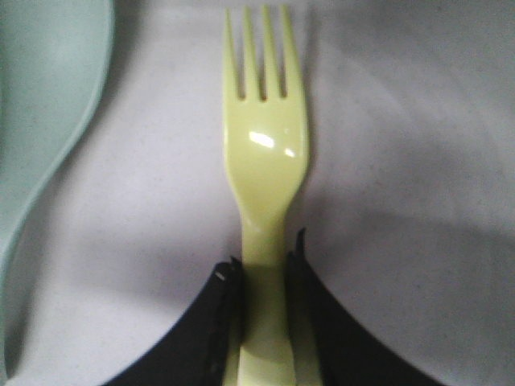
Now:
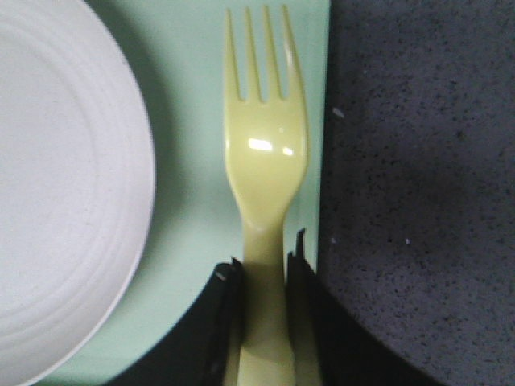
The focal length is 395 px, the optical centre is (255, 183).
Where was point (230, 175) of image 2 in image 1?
moved
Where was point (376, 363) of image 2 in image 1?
on the gripper
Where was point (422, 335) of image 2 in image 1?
out of view
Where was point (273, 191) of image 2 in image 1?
moved
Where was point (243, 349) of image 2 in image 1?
moved
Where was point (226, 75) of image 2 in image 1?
moved
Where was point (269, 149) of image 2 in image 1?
moved
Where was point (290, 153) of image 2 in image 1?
moved
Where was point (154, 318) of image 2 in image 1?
out of view
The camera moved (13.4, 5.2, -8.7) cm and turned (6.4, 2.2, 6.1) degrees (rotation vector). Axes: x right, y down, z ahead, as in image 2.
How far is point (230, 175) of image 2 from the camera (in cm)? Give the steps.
In image 1: it moved, so can't triangulate
Estimated depth ≈ 11.7 cm
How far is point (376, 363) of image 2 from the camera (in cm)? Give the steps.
In image 1: it moves with the camera, so can't triangulate
Estimated depth ≈ 6.6 cm
